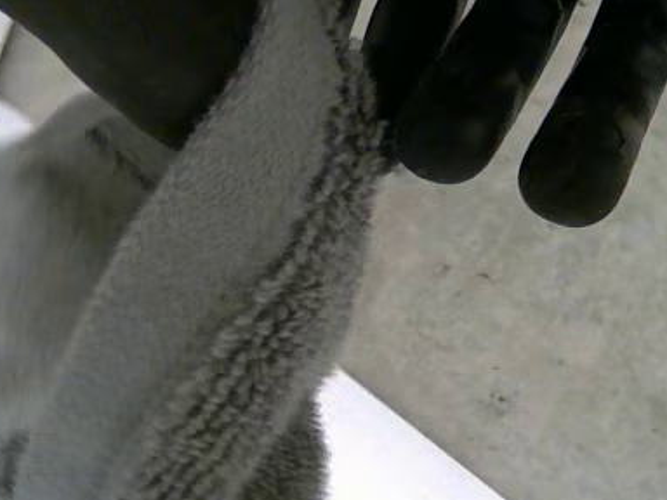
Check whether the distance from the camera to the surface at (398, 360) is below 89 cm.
yep
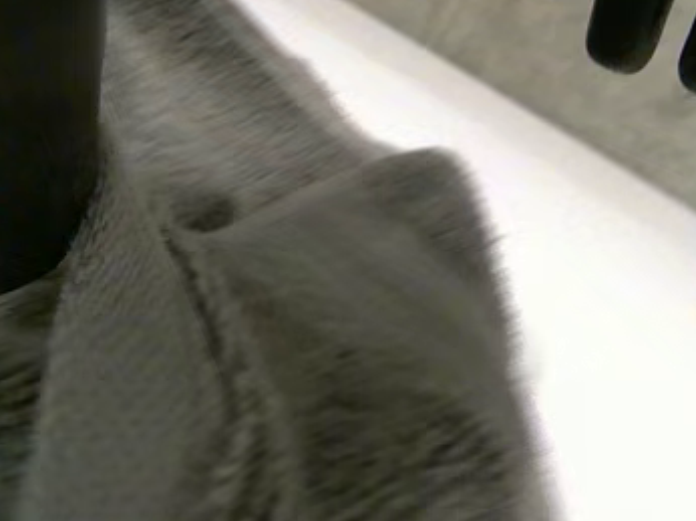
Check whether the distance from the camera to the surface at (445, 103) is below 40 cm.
nope
